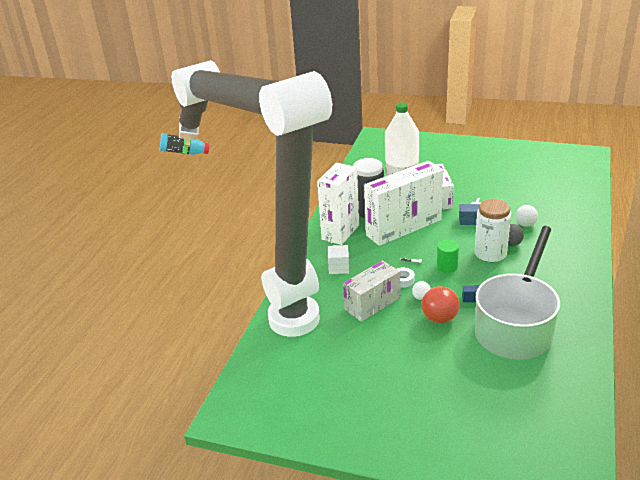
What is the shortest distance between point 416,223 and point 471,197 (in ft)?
0.751

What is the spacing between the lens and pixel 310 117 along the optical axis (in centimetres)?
123.0

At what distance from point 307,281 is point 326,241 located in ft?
1.171

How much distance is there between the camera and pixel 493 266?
176.4 cm

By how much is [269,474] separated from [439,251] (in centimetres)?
103.4

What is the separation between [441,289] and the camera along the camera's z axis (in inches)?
61.97

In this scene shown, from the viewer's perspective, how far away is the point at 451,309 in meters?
1.563

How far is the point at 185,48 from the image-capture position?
192.53 inches

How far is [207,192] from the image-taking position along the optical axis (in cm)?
380.4

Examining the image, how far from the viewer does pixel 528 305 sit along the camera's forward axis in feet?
5.279

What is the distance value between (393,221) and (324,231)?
0.182 meters

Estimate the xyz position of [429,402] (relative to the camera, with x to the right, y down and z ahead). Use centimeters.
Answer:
(21.6, 32.0, 142.0)

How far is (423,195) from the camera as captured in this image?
1.862 metres

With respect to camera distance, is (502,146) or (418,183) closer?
(418,183)

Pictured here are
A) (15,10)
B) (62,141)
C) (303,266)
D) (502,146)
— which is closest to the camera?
(303,266)

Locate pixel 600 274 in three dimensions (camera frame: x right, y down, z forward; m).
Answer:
(0.666, 0.082, 1.713)

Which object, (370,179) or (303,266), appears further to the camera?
(370,179)
